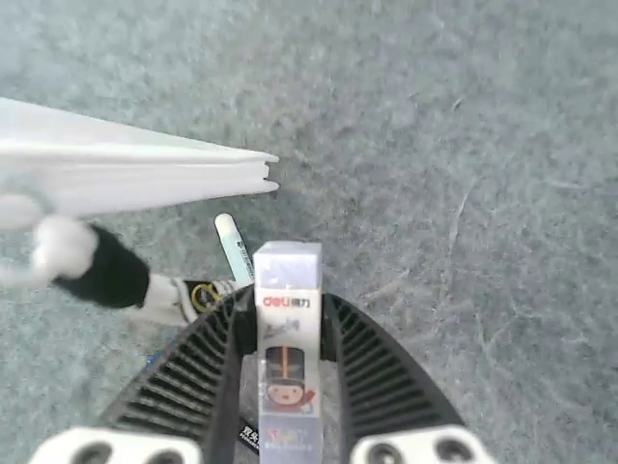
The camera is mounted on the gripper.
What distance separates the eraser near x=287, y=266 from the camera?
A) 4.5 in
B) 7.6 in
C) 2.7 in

A

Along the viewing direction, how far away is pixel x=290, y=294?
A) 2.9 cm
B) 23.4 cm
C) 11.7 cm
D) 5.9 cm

C

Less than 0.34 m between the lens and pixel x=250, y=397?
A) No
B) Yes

B

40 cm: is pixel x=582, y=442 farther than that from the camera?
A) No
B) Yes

A

